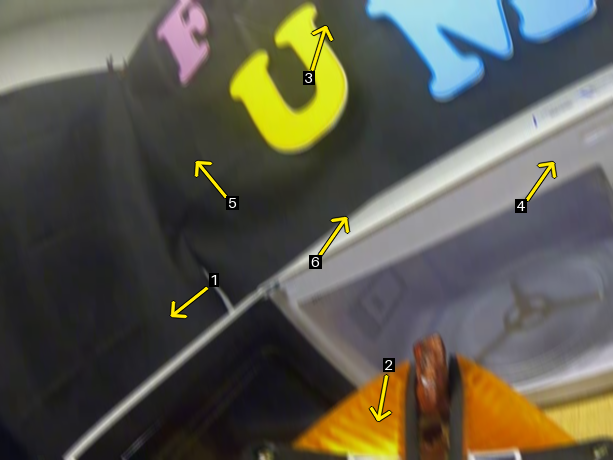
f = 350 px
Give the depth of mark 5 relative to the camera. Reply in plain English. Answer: I'd say 94.9 centimetres.
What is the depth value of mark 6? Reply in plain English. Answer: Estimated at 73.4 centimetres.
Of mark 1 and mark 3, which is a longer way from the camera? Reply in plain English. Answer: That's mark 1.
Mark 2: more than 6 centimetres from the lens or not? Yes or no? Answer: yes
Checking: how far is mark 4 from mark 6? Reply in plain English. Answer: approx 60.6 centimetres
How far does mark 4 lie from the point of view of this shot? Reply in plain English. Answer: Looks like 12.9 centimetres.
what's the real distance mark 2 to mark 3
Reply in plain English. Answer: Just about 75.9 centimetres.
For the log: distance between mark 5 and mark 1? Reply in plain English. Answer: 48.0 centimetres or so.
